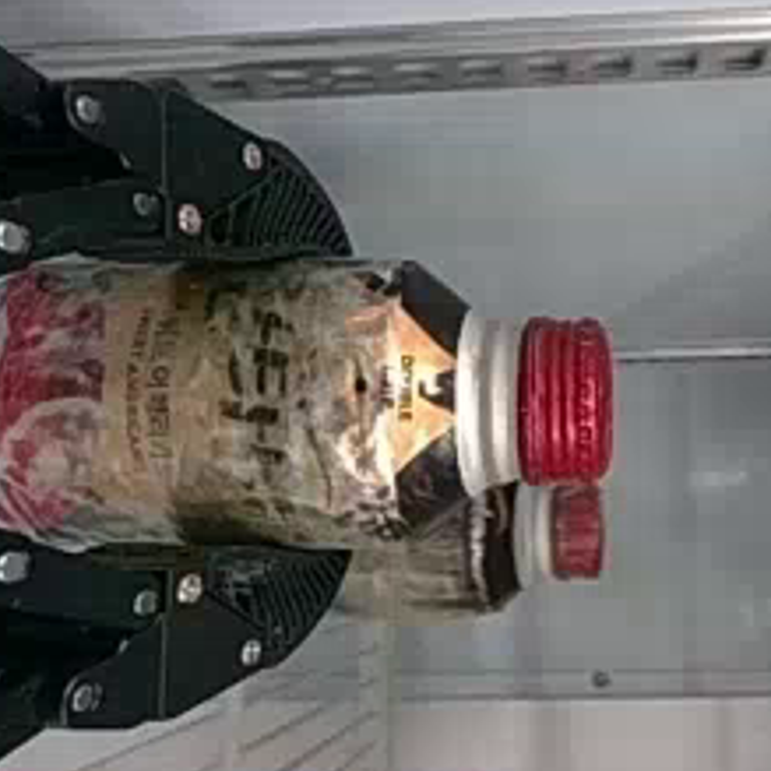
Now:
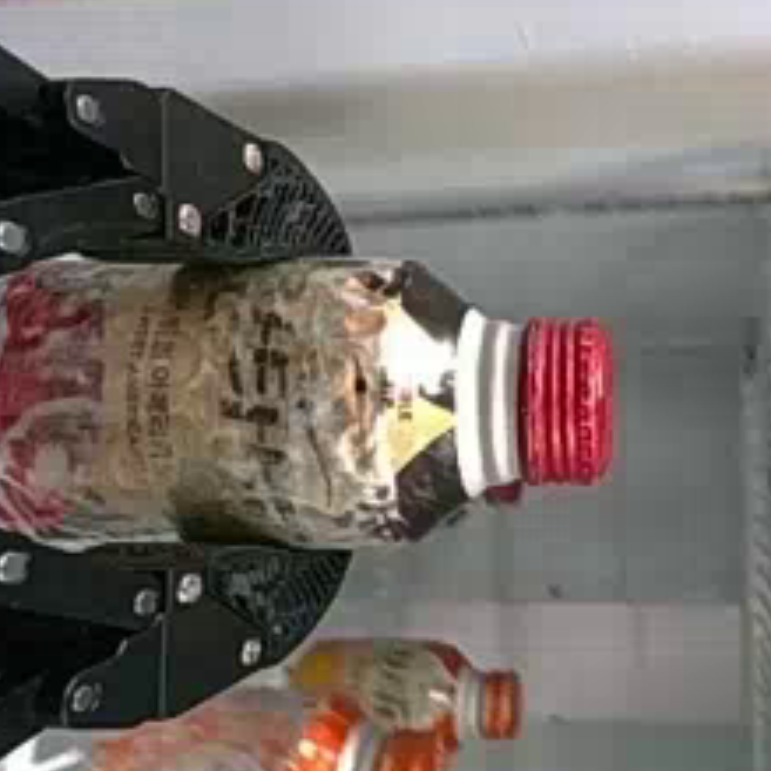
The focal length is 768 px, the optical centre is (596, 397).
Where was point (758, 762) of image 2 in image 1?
out of view
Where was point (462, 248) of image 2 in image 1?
[574, 153]
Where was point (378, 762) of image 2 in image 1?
out of view
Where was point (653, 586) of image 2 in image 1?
[732, 671]
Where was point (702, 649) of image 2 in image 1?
out of view
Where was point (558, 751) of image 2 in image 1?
out of view
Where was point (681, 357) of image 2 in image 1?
[762, 368]
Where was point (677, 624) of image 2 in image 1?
out of view
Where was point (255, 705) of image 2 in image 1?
out of view
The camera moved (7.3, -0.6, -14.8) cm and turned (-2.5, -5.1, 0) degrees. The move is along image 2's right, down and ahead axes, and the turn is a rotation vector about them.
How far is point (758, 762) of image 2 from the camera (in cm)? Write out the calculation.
Same point in image 1: out of view, so can't triangulate
Estimated depth ≈ 53.4 cm
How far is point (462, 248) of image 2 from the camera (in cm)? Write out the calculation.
Same point in image 1: (574, 153)
Lens distortion: small
Corrected for the turn = (574, 153) rotated by (2.5, 5.1, 0) degrees = (643, 115)
Parallax in x = 643 − 462 = 181 px
Pixels from centre = 643 − 596 = 47 px
Depth = (focal length × move right − pixels from centre × move ahead) / parallax = (768 × 7.3 − 47 × (-14.8)) / 181 = (5606.4 − (-695.6)) / 181 = 6302 / 181 = 34.8 cm
